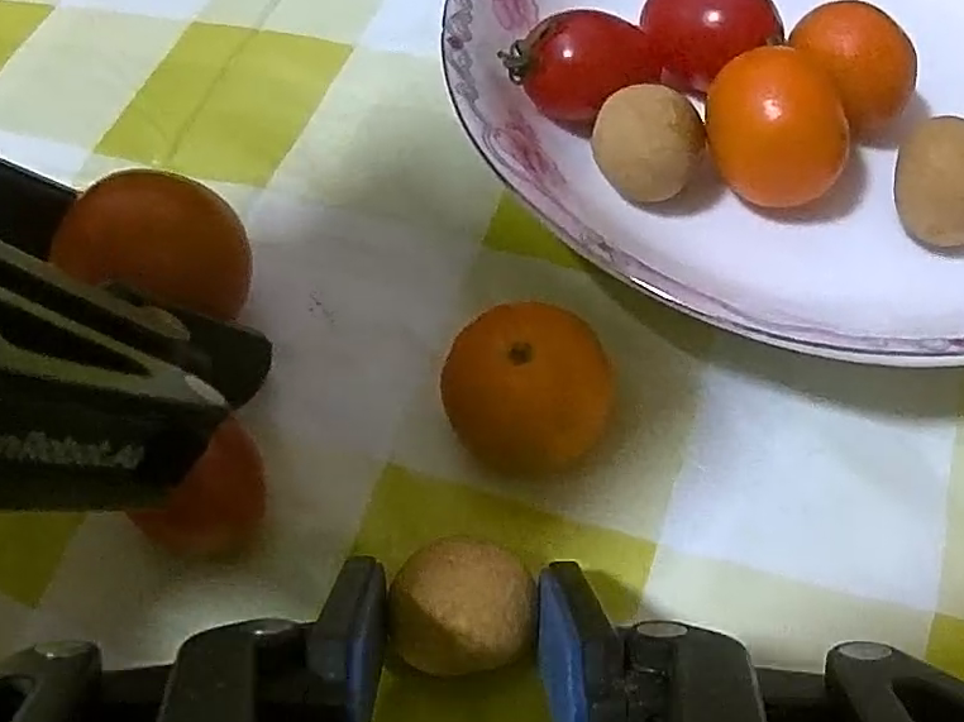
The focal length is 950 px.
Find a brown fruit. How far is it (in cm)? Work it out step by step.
Position in the image: (462, 607)
Edge pixels: (463, 538), (463, 677)
Span in the image = 677 - 538 = 139 px
True span ~ 2.2 cm
Depth = focal length * true span / span in the image = 950 * 2.2 / 139 = 15.0 cm
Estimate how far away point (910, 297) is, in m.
0.19
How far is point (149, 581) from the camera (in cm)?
17.9
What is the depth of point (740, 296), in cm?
18.9
